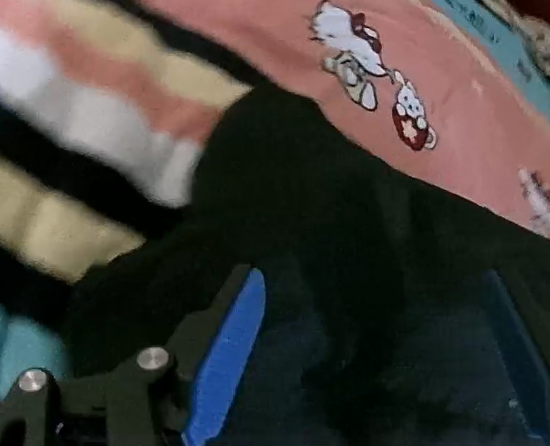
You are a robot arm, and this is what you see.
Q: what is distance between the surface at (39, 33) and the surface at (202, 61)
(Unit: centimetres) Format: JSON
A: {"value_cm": 15.4}
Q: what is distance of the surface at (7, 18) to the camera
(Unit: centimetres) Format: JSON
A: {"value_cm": 26.8}
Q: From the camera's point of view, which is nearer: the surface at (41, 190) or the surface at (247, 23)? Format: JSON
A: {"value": "surface at (41, 190)"}
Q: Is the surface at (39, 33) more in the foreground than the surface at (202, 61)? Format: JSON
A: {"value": true}
